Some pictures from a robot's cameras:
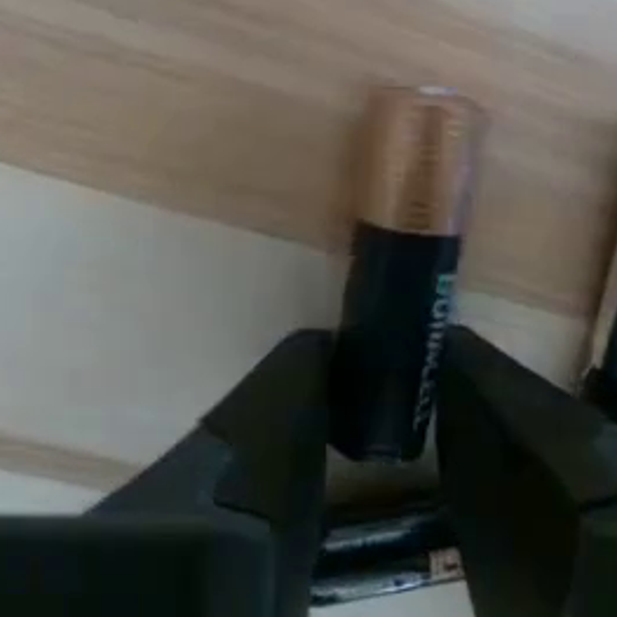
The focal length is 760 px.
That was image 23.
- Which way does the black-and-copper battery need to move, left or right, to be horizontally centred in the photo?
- Left.
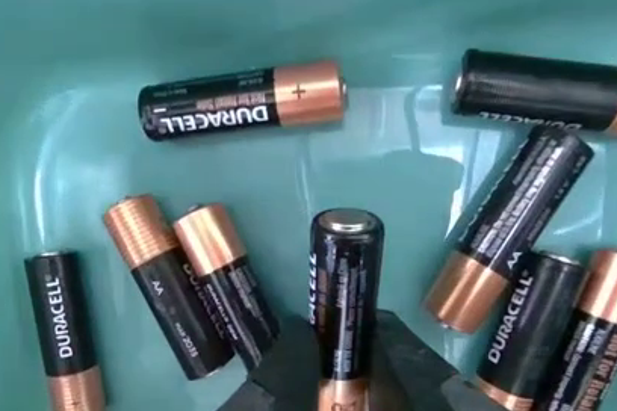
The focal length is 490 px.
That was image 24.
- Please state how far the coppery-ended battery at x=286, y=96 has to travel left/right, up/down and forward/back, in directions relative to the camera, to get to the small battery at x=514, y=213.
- Right by 50 mm, down by 27 mm, back by 5 mm.
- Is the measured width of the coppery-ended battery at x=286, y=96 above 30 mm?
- No.
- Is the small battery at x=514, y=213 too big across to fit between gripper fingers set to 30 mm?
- No.
